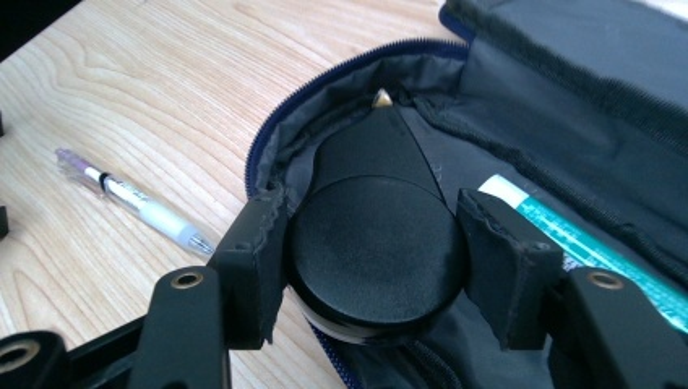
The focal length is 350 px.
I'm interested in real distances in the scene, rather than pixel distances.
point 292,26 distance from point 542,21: 16 centimetres.
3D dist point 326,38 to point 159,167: 13 centimetres.
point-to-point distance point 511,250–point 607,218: 9 centimetres.
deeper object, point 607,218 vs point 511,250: Point 607,218.
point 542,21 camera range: 15 centimetres.
